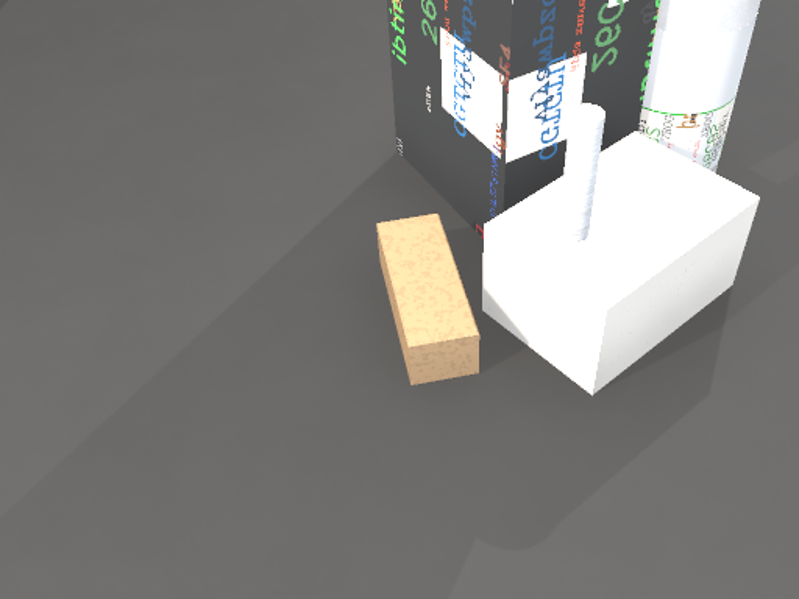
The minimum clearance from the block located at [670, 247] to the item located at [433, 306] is 1.1 cm.
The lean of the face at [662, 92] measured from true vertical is 0 deg.
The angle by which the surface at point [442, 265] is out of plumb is 90 deg.
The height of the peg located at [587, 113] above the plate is 5.7 cm.
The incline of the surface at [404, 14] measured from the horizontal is 90 deg.
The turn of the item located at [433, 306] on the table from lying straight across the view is 79 deg.
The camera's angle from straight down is 44 deg.
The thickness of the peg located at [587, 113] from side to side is 1.2 cm.
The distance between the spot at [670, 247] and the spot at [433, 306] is 9.9 cm.
